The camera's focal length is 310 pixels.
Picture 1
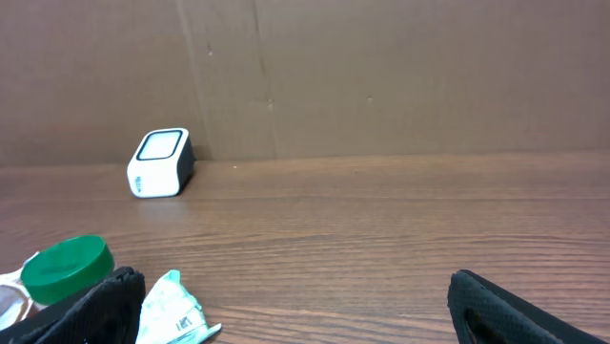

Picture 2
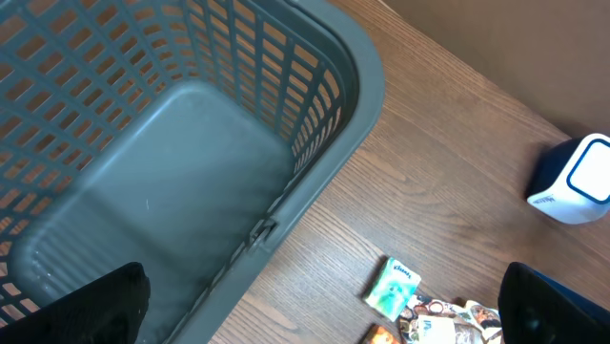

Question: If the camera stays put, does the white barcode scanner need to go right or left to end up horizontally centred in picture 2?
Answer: left

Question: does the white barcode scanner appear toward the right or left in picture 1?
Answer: left

